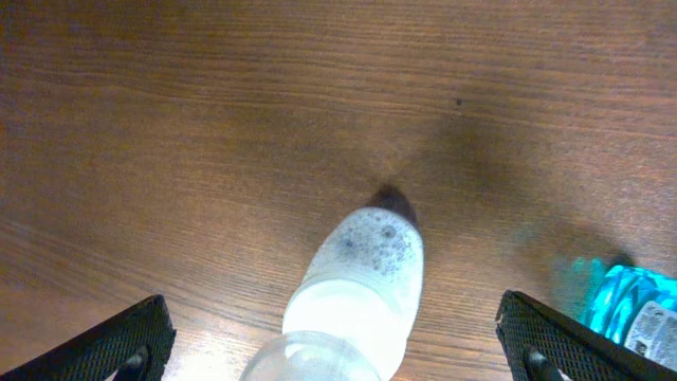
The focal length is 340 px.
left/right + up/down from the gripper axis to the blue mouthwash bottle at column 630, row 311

Move 15.1 centimetres right and 6.1 centimetres down.

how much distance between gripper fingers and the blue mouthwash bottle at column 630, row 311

It measures 17.3 centimetres.

